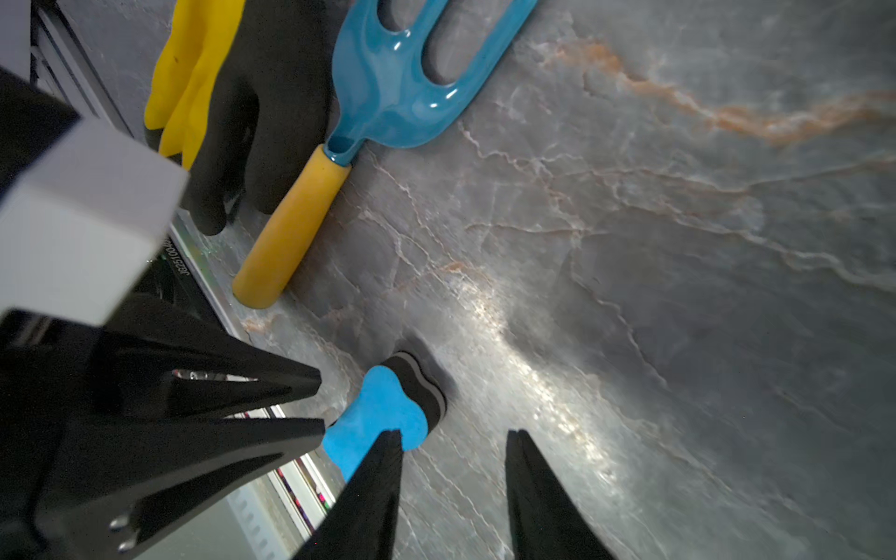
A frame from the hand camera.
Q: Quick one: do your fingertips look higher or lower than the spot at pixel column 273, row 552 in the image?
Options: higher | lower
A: higher
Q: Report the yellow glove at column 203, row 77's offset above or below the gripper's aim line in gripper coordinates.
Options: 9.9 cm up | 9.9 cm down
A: 9.9 cm up
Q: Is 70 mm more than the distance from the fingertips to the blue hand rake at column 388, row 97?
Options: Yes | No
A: No
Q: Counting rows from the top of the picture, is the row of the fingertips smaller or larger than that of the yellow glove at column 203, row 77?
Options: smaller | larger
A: larger
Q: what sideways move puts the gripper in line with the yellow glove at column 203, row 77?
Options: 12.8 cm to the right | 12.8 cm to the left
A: 12.8 cm to the left
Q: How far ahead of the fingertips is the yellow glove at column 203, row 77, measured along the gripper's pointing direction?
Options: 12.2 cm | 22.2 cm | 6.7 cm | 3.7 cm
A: 12.2 cm
